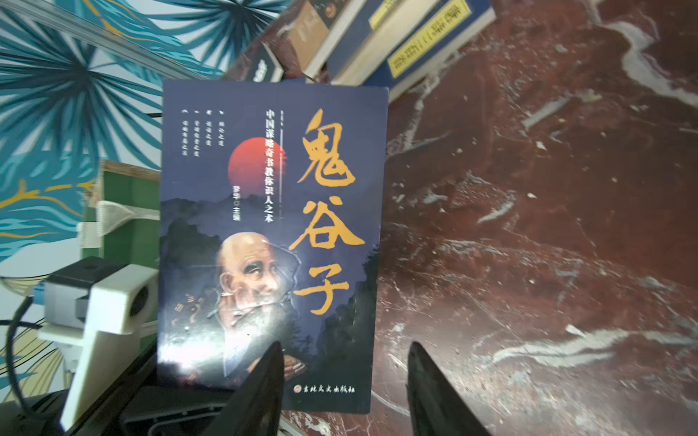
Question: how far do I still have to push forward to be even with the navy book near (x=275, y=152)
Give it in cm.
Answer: About 9.6 centimetres

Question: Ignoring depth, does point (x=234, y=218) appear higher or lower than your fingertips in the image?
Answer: Higher

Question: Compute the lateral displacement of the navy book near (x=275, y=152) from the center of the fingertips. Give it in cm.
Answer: Left: 4.5 centimetres

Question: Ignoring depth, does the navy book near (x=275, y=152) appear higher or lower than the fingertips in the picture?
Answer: Higher

